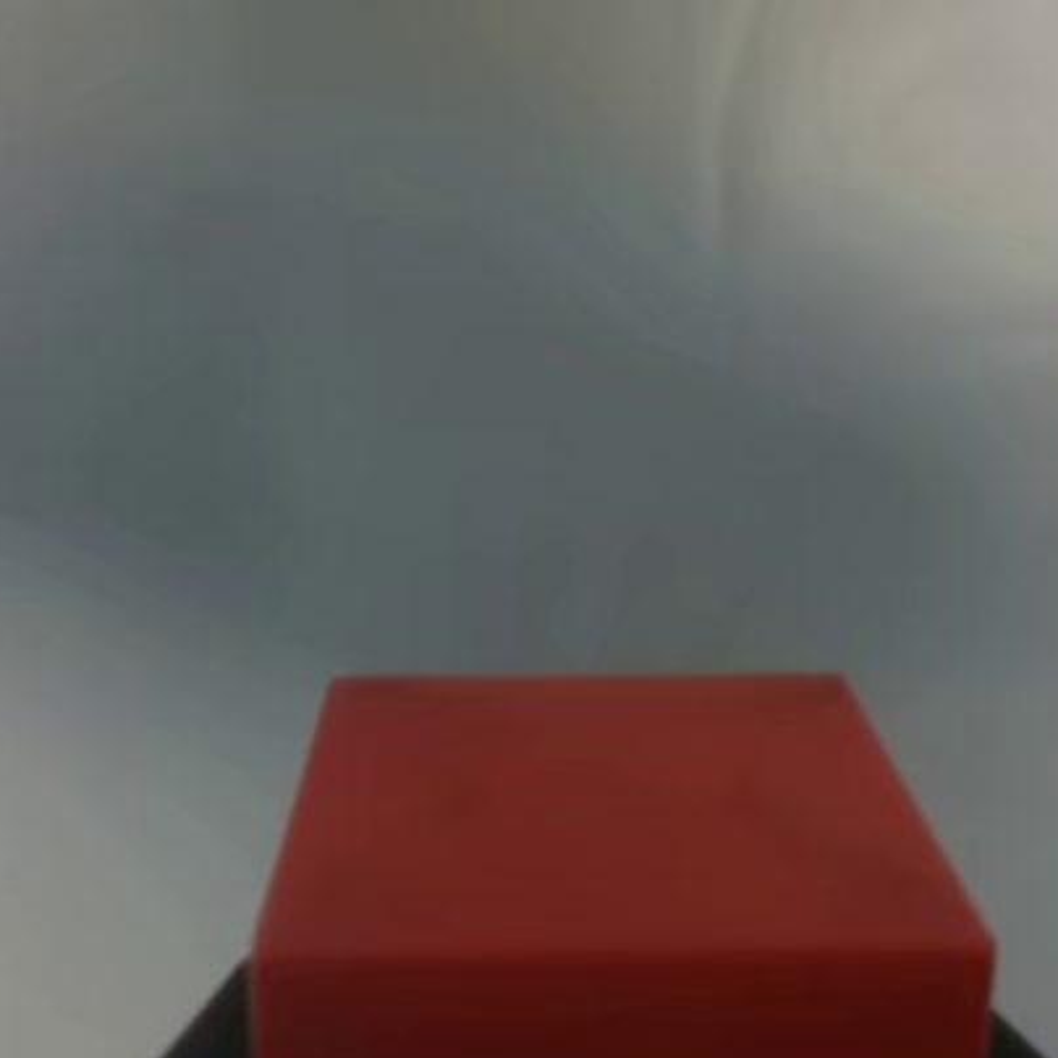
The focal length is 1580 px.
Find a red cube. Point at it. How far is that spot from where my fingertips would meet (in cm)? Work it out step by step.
Where the fingertips would meet: pixel (603, 1025), depth ≈ 12.4 cm
Red cube: pixel (621, 917), depth ≈ 8.8 cm
Ahead = object depth − fingertip depth = 8.8 − 12.4 = -3.6 cm
Right of the fingertips ≈ 0.0 cm
Down from the fingertips ≈ -1.5 cm
Distance = √(ahead² + right² + down²) = √((-3.6)² + 0.0² + (-1.5)²) = 3.9 cm
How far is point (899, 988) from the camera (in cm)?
9.0
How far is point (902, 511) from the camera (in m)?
0.172
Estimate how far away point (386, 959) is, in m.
0.083
